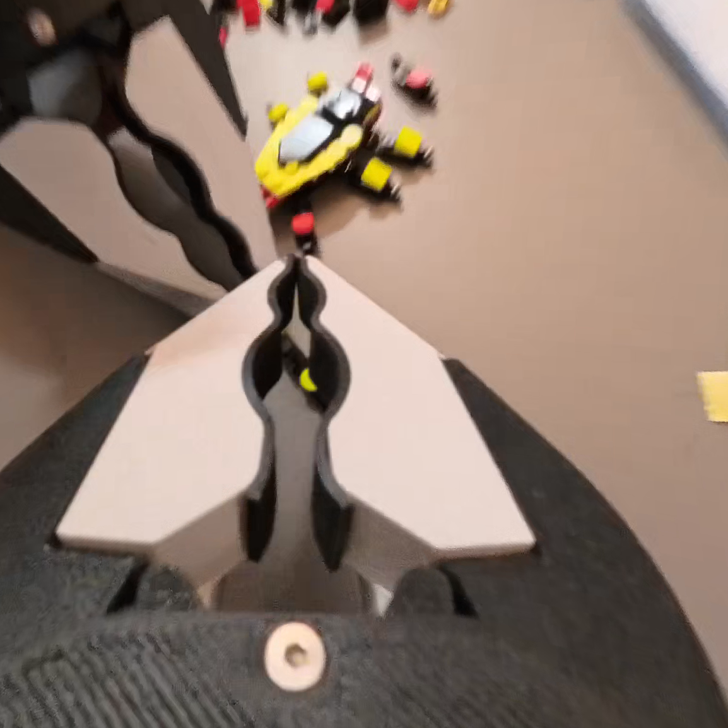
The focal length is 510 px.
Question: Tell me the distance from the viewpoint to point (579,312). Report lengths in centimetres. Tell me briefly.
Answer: The distance from the camera to point (579,312) is 18.6 cm.

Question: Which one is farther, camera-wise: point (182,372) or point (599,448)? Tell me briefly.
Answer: As for point (182,372) and point (599,448), the farther away is point (599,448).

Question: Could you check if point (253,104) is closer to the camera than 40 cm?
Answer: yep

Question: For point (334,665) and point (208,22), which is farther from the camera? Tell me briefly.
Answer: Out of point (334,665) and point (208,22), the one further from the camera is point (208,22).

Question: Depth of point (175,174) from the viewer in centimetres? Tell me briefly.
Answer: In this image, the depth of point (175,174) is roughly 18.3 cm.

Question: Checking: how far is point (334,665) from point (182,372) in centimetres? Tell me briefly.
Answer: Point (334,665) and point (182,372) sit about 5.3 cm from each other.

